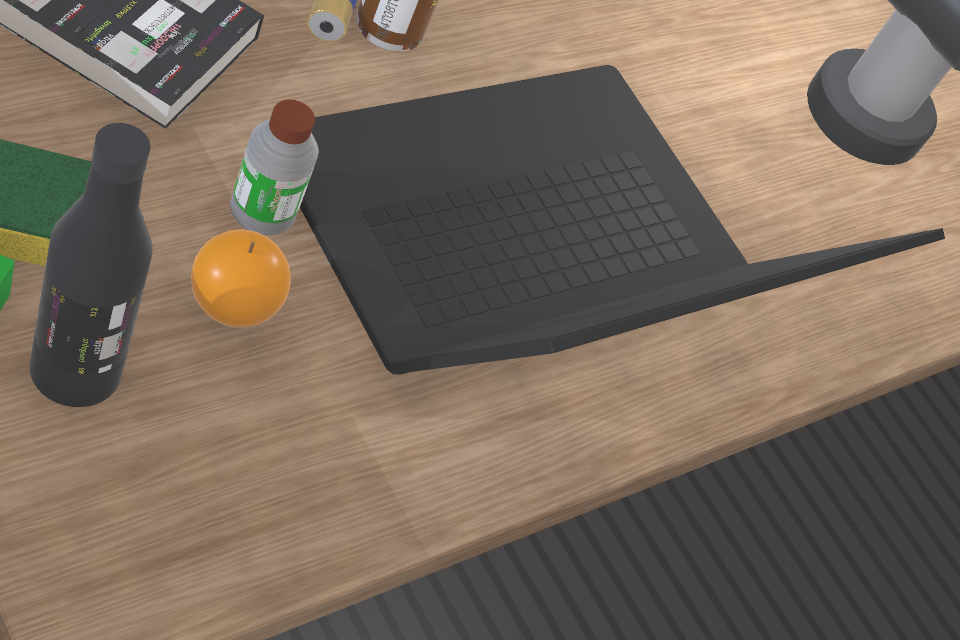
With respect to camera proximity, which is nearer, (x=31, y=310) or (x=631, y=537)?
(x=31, y=310)

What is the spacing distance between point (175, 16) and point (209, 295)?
0.904 ft

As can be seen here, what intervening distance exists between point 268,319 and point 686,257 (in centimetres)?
36.3

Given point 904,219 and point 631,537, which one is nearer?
point 904,219

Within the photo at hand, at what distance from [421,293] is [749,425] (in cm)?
27.4

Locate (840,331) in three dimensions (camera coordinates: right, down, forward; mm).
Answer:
(298, 9, 1279)

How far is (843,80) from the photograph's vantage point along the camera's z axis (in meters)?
1.415

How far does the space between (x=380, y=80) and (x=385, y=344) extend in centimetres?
27.3

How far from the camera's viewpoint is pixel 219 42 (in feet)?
3.956

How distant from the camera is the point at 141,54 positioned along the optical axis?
1.173m

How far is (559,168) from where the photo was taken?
126.5cm

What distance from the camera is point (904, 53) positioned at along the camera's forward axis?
4.418ft

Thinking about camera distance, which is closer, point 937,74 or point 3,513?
point 3,513

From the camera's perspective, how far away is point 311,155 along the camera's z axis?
1.098m

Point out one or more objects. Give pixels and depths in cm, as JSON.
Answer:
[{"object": "bottle", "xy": [94, 276], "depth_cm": 90.5}]

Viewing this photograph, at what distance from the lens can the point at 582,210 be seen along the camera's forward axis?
1.246 m

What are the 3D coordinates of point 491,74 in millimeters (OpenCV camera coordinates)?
(10, -210, 1322)

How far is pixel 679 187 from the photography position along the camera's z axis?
1.298 meters
